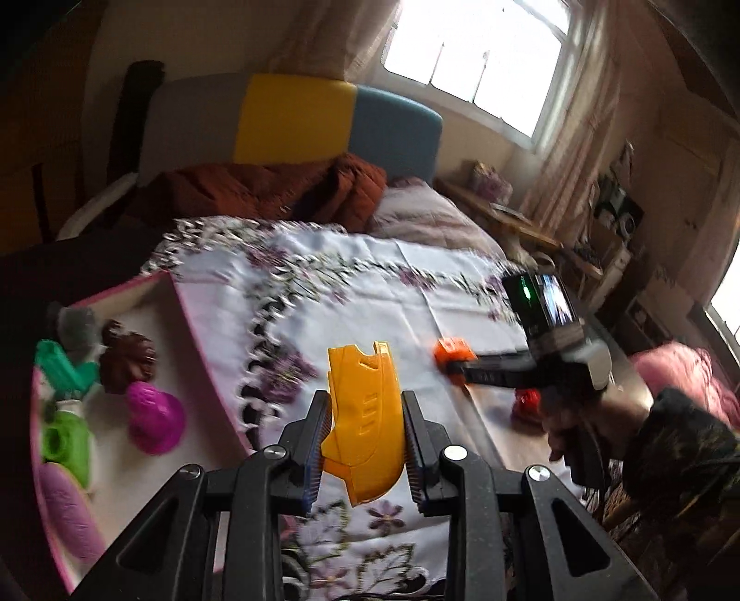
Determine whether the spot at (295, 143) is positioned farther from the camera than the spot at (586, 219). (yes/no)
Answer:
No
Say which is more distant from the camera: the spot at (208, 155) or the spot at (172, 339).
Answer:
The spot at (208, 155) lies farther out.
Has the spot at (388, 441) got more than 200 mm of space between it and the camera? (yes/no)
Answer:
No
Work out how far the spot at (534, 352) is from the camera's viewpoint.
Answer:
Somewhere near 201 mm.
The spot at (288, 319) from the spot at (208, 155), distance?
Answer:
Somewhere around 808 mm.
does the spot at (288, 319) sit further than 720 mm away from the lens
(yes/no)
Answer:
No
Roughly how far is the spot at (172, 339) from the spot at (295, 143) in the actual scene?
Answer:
They're about 821 mm apart.
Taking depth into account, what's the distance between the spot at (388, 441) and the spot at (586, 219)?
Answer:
Just about 2031 mm.
